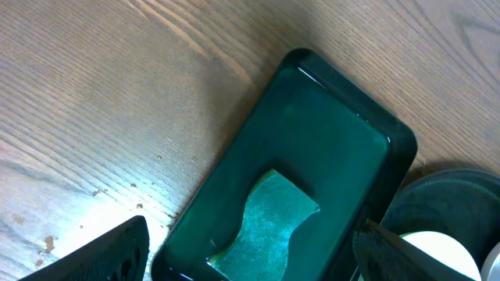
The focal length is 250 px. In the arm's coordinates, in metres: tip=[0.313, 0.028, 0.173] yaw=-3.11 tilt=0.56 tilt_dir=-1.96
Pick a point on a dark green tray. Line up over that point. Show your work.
Dark green tray: at (320, 133)
Spot straight below the gripper: (209, 180)
Gap right in the image ≈ 0.130 m
Gap up in the image ≈ 0.052 m
Image right, in the arm's axes = (cos(yaw), sin(yaw)) = (cos(-3.11), sin(-3.11)) = (-1.000, -0.032)
Image up, in the arm's axes = (-sin(yaw), cos(yaw)) = (0.032, -1.000)
Move = gap right × image right + gap up × image up = 0.130 × (-1.000, -0.032) + 0.052 × (0.032, -1.000) = (-0.128, -0.056) m
New position = tip + move = (0.313, 0.028) + (-0.128, -0.056) = (0.185, -0.028) m
Distance to move = √((-0.128)² + (-0.056)²) = 0.140 m
Lined up already (within 0.02 m)? 0.140 ≥ 0.02, so no
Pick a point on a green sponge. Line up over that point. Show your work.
Green sponge: at (252, 261)
Spot straight below the gripper: (209, 180)
Gap right in the image ≈ 0.042 m
Gap up in the image ≈ -0.077 m
Image right, in the arm's axes = (cos(yaw), sin(yaw)) = (cos(-3.11), sin(-3.11)) = (-1.000, -0.032)
Image up, in the arm's axes = (-sin(yaw), cos(yaw)) = (0.032, -1.000)
Move = gap right × image right + gap up × image up = 0.042 × (-1.000, -0.032) + (-0.077) × (0.032, -1.000) = (-0.044, 0.076) m
New position = tip + move = (0.313, 0.028) + (-0.044, 0.076) = (0.269, 0.104) m
Distance to move = √((-0.044)² + 0.076²) = 0.088 m
Lined up already (within 0.02 m)? 0.088 ≥ 0.02, so no
